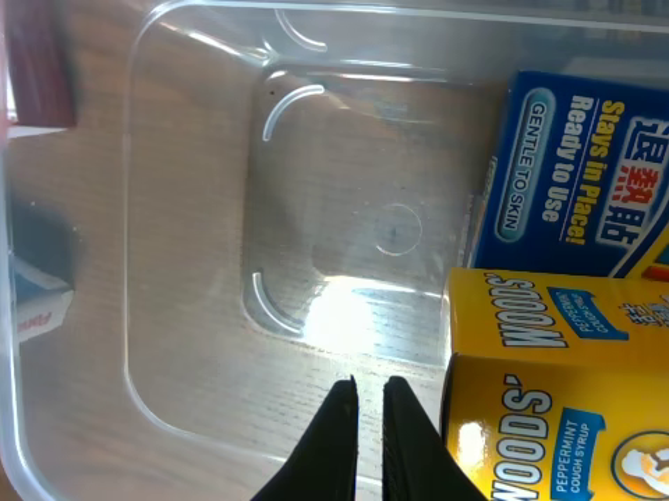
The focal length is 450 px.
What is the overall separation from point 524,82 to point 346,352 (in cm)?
12.4

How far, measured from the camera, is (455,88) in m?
0.16

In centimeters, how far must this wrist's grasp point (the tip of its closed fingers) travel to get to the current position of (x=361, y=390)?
10.2

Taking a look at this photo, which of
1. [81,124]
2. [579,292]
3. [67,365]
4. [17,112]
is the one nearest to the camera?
[579,292]

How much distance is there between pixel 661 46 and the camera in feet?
0.47

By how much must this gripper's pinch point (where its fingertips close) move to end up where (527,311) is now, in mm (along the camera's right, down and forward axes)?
(44, -18, 23)

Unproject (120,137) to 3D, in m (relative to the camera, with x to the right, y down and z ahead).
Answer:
(-0.091, -0.048, 0.199)

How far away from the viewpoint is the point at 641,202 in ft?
0.48

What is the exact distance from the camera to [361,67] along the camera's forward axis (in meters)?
0.17

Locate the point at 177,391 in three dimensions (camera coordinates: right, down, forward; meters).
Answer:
(-0.072, 0.066, 0.217)

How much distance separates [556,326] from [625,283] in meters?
0.06

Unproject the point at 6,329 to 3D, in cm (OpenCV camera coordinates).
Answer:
(-13.1, 3.2, 19.1)

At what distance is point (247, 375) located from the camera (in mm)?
206

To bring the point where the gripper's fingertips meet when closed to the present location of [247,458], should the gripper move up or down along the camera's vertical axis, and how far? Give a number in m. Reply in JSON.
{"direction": "down", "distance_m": 0.063}

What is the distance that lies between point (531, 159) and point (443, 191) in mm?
33

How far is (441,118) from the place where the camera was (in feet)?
0.54

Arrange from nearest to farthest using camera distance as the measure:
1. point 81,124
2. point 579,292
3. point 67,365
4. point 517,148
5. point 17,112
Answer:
point 579,292 → point 517,148 → point 17,112 → point 81,124 → point 67,365

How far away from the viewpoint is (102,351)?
223 mm

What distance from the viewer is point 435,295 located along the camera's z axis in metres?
0.18

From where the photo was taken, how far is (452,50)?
0.523ft

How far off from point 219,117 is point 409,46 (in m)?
0.08

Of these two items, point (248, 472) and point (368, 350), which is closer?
point (368, 350)

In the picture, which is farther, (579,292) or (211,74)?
(211,74)

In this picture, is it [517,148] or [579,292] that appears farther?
[517,148]

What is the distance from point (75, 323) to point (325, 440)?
197 mm

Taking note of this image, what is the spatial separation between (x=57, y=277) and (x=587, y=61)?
0.789ft

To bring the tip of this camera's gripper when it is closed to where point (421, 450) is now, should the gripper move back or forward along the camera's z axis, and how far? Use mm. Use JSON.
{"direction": "back", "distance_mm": 31}
